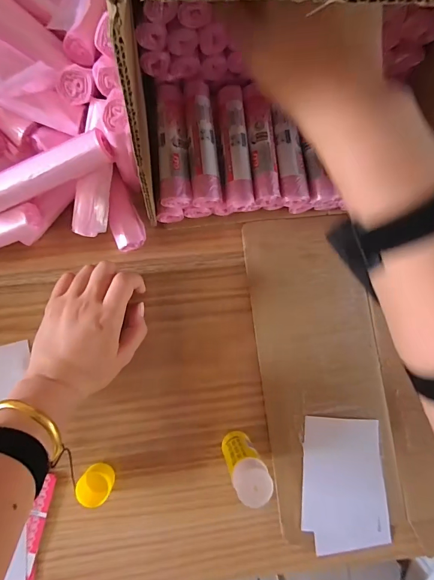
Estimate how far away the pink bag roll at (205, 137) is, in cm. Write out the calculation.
Edge pixels: (197, 79), (209, 210)
True span ~ 13.1 cm
Span in pixels = sqrt((209 - 197)**2 + (210 - 79)**2) = 132 px
Focal length ~ 360 px
Distance = focal length * true span / span in pixels = 360 * 13.1 / 132 = 35.7 cm
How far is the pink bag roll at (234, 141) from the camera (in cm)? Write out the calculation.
Edge pixels: (227, 86), (241, 210)
True span ~ 12.3 cm
Span in pixels = sqrt((241 - 227)**2 + (210 - 86)**2) = 125 px
Distance = focal length * true span / span in pixels = 360 * 12.3 / 125 = 35.4 cm
